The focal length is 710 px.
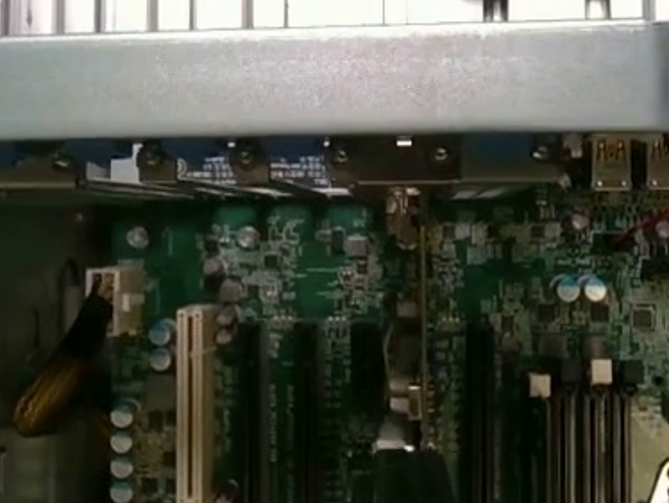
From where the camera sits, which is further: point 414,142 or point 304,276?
point 304,276

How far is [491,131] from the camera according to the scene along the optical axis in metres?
0.104

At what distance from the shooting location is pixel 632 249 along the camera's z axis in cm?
24.6

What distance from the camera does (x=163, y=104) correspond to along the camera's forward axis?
10.8 centimetres

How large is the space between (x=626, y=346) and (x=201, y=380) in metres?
0.151

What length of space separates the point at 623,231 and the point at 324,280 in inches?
4.25

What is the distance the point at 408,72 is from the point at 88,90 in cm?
5.0

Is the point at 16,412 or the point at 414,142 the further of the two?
the point at 16,412

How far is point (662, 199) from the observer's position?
9.60 inches

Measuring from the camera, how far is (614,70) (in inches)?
3.96

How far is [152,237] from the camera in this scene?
0.871ft

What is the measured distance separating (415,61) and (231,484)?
20.2cm

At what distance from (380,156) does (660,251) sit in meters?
0.145

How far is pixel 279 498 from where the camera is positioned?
10.36 inches

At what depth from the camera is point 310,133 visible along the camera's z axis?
108mm

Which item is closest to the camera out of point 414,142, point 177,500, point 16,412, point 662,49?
point 662,49

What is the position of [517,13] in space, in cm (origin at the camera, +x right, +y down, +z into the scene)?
(7.1, -9.3, 26.6)

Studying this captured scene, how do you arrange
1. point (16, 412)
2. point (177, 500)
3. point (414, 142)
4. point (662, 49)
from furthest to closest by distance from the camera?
point (177, 500) > point (16, 412) > point (414, 142) > point (662, 49)

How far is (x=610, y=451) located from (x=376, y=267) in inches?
4.09

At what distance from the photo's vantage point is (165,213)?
10.42 inches

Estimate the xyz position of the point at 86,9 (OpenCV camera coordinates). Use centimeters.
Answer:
(-10.0, -9.8, 28.0)

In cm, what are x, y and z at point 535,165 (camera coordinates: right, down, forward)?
(4.2, -1.8, 14.3)

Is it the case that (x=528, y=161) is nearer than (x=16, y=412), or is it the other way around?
(x=528, y=161)
